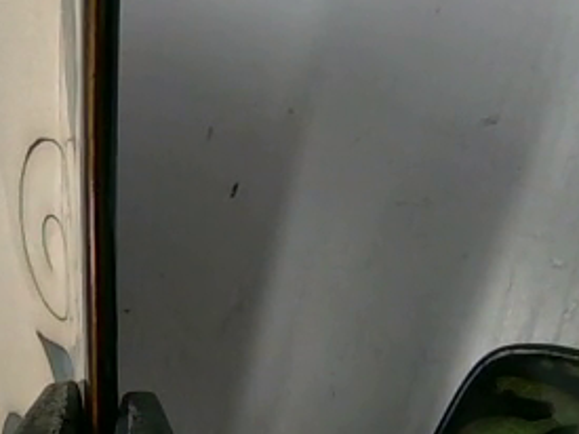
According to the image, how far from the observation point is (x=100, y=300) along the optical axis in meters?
0.127

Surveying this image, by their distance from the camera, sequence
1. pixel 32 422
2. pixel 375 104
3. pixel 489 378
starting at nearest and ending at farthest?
pixel 32 422
pixel 489 378
pixel 375 104

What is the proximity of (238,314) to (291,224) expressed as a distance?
3.0 cm

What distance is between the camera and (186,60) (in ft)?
0.900

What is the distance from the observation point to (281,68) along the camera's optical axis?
0.257m

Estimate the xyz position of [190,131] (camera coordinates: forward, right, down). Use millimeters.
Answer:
(267, -32, -27)

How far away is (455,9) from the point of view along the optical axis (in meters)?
0.237

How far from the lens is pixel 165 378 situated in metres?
0.247

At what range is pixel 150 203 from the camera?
0.267 m

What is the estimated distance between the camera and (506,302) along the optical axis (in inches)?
8.29

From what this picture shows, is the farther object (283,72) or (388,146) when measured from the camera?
(283,72)

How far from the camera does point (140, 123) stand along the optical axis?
277mm

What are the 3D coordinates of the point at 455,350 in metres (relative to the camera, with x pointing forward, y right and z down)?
(0.212, 0.040, 0.033)

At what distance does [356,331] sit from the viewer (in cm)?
22.5

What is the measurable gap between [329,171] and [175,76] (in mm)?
68

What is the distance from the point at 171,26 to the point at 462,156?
0.111 metres

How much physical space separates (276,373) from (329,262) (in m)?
0.034

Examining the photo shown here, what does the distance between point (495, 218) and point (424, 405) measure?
5.0 cm

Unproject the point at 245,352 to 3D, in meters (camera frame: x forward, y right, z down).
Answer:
(0.237, -0.013, 0.039)

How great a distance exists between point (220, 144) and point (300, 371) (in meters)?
0.076

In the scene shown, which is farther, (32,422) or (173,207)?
(173,207)

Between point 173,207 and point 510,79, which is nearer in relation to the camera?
point 510,79

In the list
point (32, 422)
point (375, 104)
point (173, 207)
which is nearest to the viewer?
point (32, 422)
